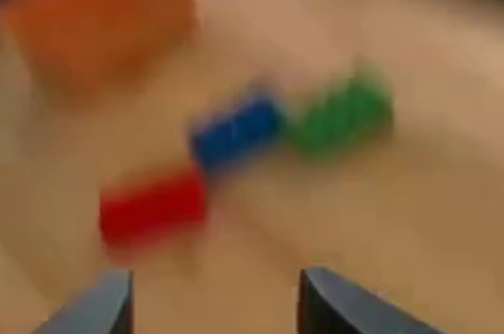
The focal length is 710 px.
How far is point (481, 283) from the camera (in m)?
0.335
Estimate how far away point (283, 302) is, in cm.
36.5
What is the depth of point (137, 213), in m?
0.422
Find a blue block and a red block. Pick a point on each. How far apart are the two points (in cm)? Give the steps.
Blue block: at (240, 135), depth ≈ 43.7 cm
Red block: at (153, 209), depth ≈ 41.9 cm
Gap in the image plane ≈ 6.9 cm
Depth gap = 43.7 - 41.9 = 1.8 cm
Distance = sqrt(gap in the image plane^2 + depth gap^2) = sqrt(6.9^2 + 1.8^2) = 7.1 cm
